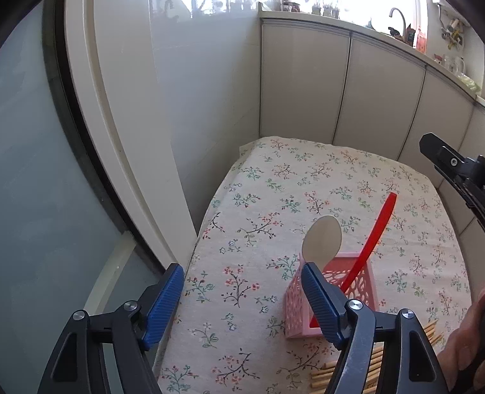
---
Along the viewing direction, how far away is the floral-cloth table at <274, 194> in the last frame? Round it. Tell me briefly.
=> About 0.38 metres.
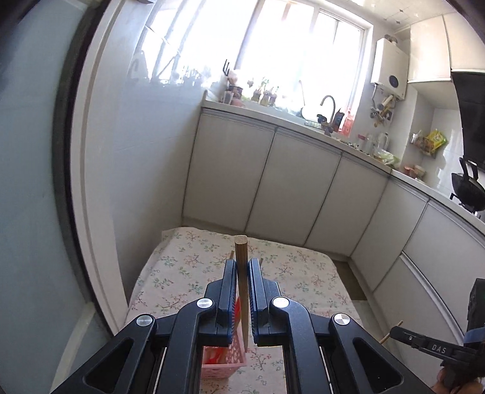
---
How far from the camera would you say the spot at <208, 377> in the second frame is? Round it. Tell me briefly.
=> Approximately 0.23 metres.
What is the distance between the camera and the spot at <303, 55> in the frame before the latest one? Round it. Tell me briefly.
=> About 0.69 metres from the camera.
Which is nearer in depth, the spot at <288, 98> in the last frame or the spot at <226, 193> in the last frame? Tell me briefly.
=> The spot at <226, 193> in the last frame, I think.
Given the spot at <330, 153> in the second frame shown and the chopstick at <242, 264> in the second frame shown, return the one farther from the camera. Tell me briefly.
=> Farther: the spot at <330, 153> in the second frame shown
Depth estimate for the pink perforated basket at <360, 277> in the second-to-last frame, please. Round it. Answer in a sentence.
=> I'd estimate 0.16 metres.
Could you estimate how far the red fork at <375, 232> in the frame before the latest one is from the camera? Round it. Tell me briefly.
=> Depth: 0.15 metres.
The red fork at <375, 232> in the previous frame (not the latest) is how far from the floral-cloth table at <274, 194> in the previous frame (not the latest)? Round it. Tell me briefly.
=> About 0.24 metres apart.
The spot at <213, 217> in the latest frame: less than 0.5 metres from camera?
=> no
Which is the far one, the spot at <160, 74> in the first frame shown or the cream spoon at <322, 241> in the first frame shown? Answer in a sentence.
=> The spot at <160, 74> in the first frame shown sits farther back.
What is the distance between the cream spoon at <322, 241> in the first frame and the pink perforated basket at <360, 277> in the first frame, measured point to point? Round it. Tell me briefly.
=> approx 0.07 metres
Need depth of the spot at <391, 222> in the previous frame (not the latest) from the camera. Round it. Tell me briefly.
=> Around 0.32 metres.
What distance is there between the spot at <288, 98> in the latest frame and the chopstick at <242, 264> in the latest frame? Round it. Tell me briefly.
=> About 1.65 metres, straight-line.
